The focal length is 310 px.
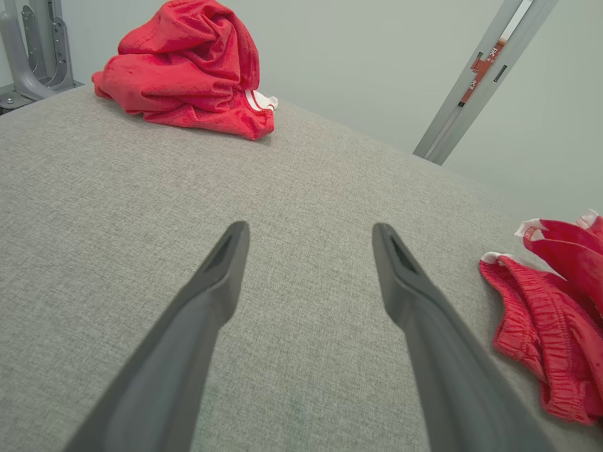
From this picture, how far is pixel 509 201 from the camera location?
426 millimetres

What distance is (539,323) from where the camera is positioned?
212 mm

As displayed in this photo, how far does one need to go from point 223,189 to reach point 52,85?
3.074 feet

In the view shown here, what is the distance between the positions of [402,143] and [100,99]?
2.147 feet

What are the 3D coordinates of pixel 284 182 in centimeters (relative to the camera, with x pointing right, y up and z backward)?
(-1.6, 4.2, -28.8)

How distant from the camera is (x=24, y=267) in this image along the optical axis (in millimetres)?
175

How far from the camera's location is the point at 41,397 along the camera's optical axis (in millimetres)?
144

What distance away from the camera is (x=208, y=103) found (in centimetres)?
31.5

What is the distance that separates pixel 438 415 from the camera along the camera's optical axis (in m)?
0.060

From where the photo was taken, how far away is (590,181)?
703 millimetres

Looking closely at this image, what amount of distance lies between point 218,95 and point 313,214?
16.6 cm

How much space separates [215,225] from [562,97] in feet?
2.538

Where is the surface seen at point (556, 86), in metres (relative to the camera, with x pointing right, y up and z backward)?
(0.531, 0.290, -0.608)

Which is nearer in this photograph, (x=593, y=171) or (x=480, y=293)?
(x=480, y=293)

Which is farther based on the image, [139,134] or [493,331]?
[139,134]

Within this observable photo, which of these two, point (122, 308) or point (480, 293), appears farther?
point (480, 293)

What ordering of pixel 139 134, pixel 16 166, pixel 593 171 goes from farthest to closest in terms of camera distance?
pixel 593 171 → pixel 139 134 → pixel 16 166

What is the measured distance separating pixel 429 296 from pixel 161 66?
313 mm

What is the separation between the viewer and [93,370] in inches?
6.11

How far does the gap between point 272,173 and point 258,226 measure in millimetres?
72

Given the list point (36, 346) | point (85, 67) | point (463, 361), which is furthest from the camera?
point (85, 67)

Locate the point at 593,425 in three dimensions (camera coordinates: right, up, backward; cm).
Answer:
(20.3, -14.0, -20.4)

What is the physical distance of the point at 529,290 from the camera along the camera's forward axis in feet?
0.736
